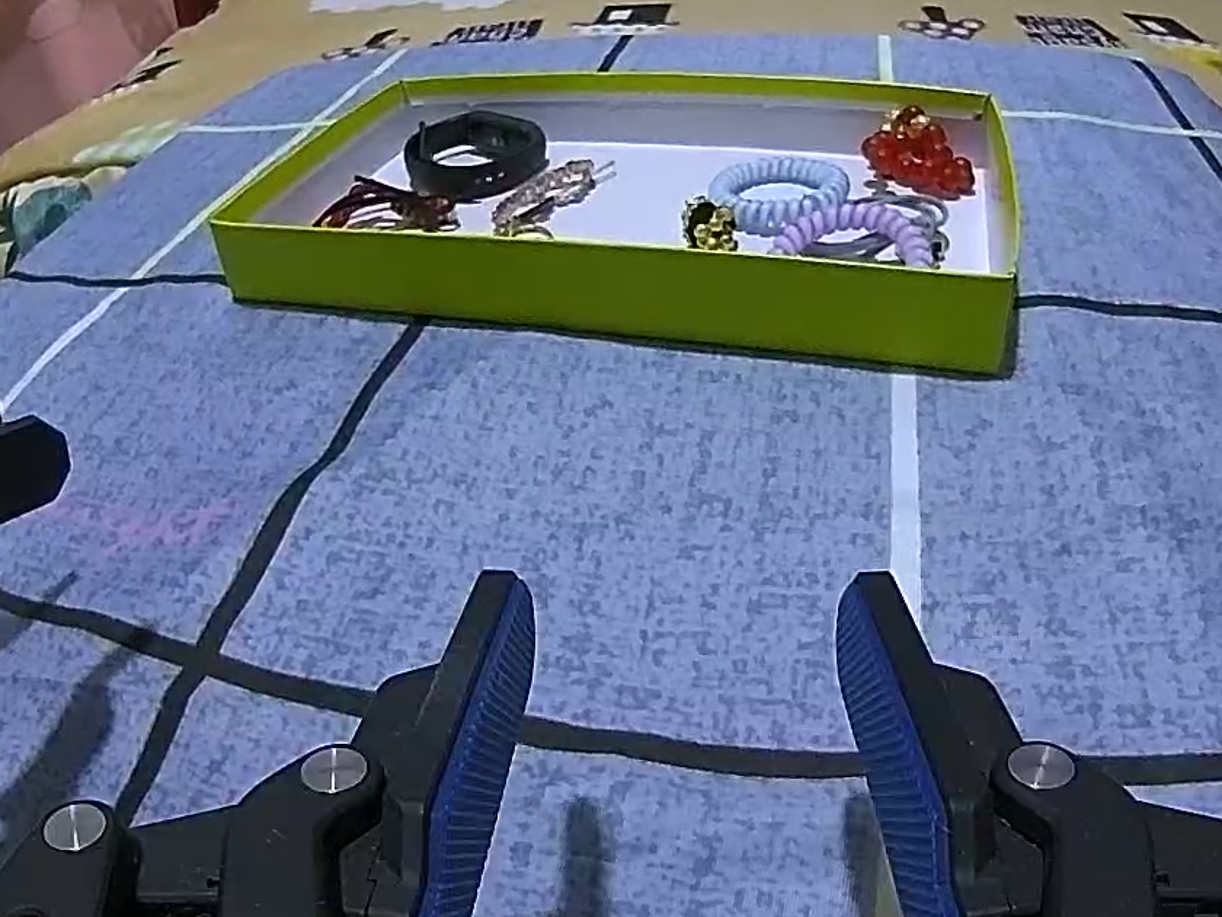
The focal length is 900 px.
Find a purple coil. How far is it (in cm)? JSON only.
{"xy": [907, 233], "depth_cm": 27.6}
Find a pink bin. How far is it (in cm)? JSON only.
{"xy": [67, 24], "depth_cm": 90.2}
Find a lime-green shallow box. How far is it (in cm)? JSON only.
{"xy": [616, 272], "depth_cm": 26.1}
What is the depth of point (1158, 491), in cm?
20.6
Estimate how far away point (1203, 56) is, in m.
0.69
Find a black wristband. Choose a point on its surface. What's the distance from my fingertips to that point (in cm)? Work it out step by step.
Where the fingertips would meet: at (686, 620), depth ≈ 12.9 cm
Black wristband: at (511, 147), depth ≈ 38.2 cm
Forward = object depth - fingertip depth = 38.2 - 12.9 = 25.3 cm
Right of the fingertips ≈ -7.5 cm
Down from the fingertips ≈ -13.6 cm
Straight-line distance = √(forward² + right² + down²) = √(25.3² + (-7.5)² + (-13.6)²) = 29.7 cm
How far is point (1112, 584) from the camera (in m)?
0.18
